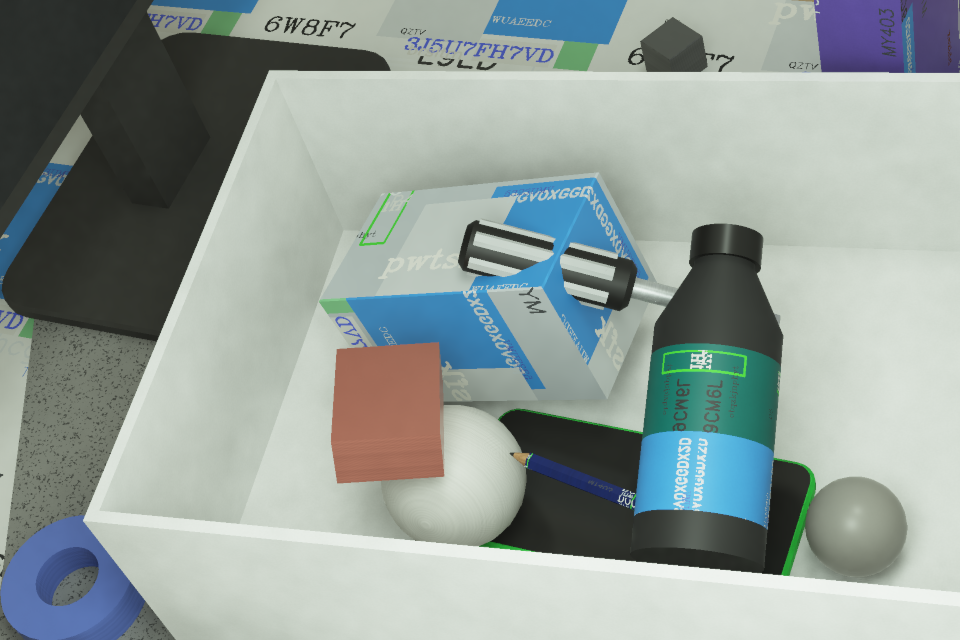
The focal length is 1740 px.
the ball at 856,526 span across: 4.2 centimetres.
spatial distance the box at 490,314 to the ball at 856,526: 18.4 centimetres.
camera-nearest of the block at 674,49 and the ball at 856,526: The ball.
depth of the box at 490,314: 77.9 centimetres.
